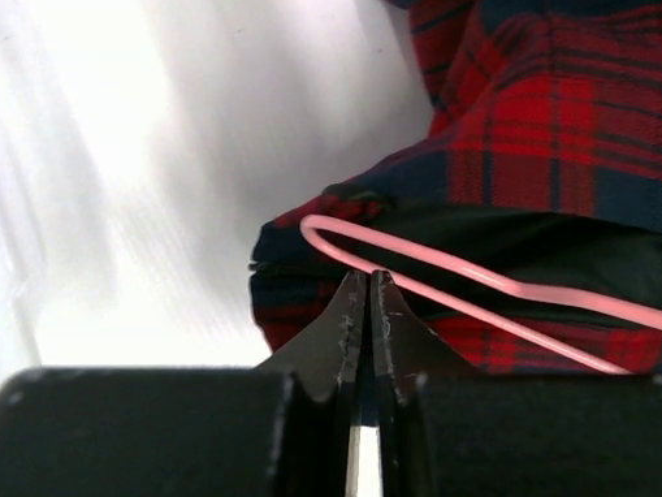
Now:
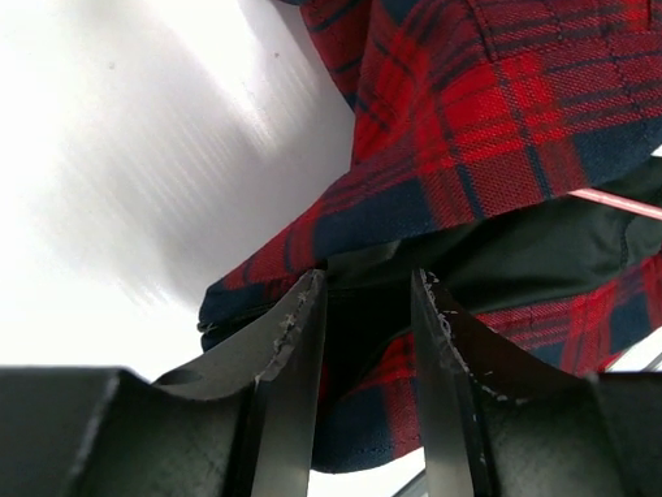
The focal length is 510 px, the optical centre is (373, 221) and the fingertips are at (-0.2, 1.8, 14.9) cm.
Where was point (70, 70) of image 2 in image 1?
[205, 27]
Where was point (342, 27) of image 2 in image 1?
[440, 34]
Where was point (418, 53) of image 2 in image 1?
[500, 65]
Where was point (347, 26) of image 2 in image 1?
[445, 34]
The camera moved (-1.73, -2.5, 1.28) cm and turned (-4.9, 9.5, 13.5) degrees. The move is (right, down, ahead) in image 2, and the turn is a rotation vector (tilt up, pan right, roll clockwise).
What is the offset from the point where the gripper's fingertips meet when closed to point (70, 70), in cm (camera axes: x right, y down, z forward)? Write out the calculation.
Match in image 1: (205, 27)
Lens distortion: small
With the camera's turn undone = (205, 27) rotated by (4.9, -9.5, -13.5) degrees = (45, 18)
Parallax in y = 18 − 70 = -52 px
Pixels from centre = 18 − 221 = -203 px
Depth = (focal length × move down − pixels from centre × move ahead) ÷ parallax = (510 × (-2.5) − (-203) × 1.28) ÷ (-52) = (-1275 − (-259.84)) ÷ (-52) = -1015.16 ÷ (-52) = 19.5 cm
Right of the camera ≈ -11.7 cm
Down from the camera ≈ -5.9 cm
From the fingertips = (right, down, depth) − fingertips = (-11.7, -5.9, 19.5) − (-0.2, 1.8, 14.9) = (-11.5, -7.7, 4.6) cm
Would closing now pinch that exact spot? no
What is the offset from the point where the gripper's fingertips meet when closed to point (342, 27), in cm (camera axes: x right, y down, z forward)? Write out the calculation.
Match in image 1: (440, 34)
Lens distortion: small
With the camera's turn undone = (440, 34) rotated by (4.9, -9.5, -13.5) degrees = (304, -18)
Parallax in y = -18 − 27 = -45 px
Pixels from centre = -18 − 221 = -239 px
Depth = (focal length × move down − pixels from centre × move ahead) ÷ parallax = (510 × (-2.5) − (-239) × 1.28) ÷ (-45) = (-1275 − (-305.92)) ÷ (-45) = -969.08 ÷ (-45) = 21.5 cm
Right of the camera = (x − centre x) × depth ÷ focal length = (342 − 373) × 21.5 ÷ 510 = -1.3 cm
Down from the camera = (y − centre y) × depth ÷ focal length = (27 − 221) × 21.5 ÷ 510 = -8.2 cm
From the fingertips = (right, down, depth) − fingertips = (-1.3, -8.2, 21.5) − (-0.2, 1.8, 14.9) = (-1.1, -10.0, 6.6) cm
Would closing now pinch that exact spot? no
